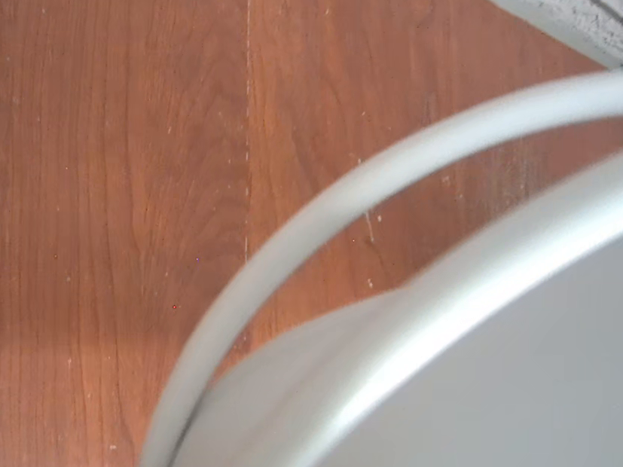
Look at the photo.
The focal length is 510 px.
Does the gap between the lens and pixel (87, 132) exceed 0.1m? -> yes
Does the gap between the lens and pixel (29, 270) exceed 0.081m? -> yes
Does the gap between the lens and pixel (22, 271) exceed 0.08m? -> yes
Does the gap between the lens and pixel (36, 298) exceed 0.1m? -> yes
Does the gap between the lens and pixel (504, 50) exceed 1.2m? -> no
Does the gap between the lens and pixel (75, 414) exceed 0.081m? -> yes
Let me know the depth of pixel (122, 137). In meters, please. Number only. -> 0.233
